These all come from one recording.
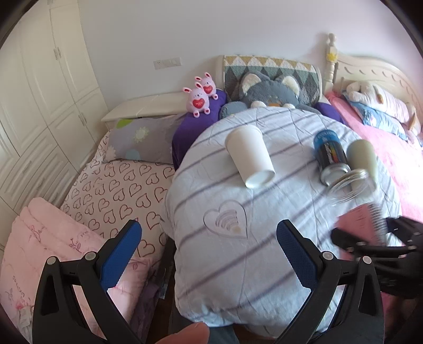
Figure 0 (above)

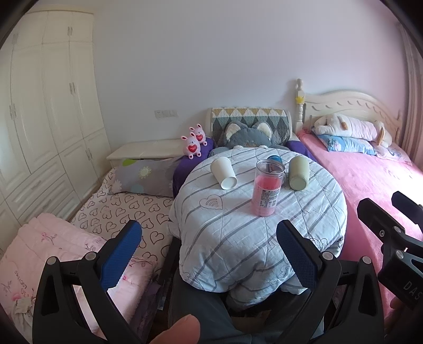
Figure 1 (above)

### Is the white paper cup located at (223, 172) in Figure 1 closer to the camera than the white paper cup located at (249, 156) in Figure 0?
No

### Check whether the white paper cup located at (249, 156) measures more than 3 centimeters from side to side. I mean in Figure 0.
Yes

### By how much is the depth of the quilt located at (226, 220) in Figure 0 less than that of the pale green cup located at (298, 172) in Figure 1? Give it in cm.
20.8 centimeters

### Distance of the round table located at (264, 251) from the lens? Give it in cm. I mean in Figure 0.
19.2 centimeters

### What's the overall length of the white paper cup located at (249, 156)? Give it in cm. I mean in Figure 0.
10.7 centimeters

